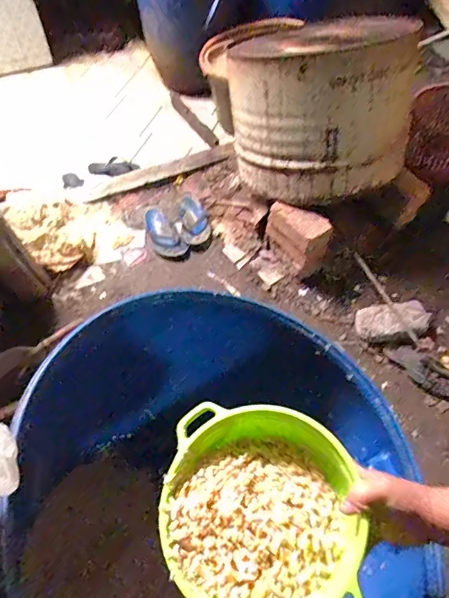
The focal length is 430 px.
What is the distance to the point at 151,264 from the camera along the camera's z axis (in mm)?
1560

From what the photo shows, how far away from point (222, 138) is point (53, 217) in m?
1.085

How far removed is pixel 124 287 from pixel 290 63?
2.851 feet

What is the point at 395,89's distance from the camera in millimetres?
1208

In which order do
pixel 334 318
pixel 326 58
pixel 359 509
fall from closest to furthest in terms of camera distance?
1. pixel 359 509
2. pixel 326 58
3. pixel 334 318

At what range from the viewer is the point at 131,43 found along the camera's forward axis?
2512mm

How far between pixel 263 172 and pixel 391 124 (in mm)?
408

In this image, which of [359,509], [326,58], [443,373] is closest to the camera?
[359,509]

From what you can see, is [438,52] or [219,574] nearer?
[219,574]

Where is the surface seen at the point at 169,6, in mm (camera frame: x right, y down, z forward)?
(-259, -1376, 2031)

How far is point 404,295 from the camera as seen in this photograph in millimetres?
1478

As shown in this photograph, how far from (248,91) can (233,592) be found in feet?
4.050

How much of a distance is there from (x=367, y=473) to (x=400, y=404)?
2.919ft

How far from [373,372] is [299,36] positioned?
3.685 feet

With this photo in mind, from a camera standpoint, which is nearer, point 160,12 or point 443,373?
point 443,373

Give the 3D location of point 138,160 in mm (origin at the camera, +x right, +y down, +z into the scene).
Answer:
(-515, -831, 2599)

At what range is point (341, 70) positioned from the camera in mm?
1118

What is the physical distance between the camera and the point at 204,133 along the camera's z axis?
2124mm

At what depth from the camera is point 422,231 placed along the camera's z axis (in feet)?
5.302

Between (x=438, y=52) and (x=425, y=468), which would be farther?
(x=438, y=52)

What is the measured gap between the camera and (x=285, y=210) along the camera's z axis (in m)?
1.388

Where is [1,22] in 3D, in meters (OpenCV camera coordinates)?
(-1.168, -1.452, 2.267)

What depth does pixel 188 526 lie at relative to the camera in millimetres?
462
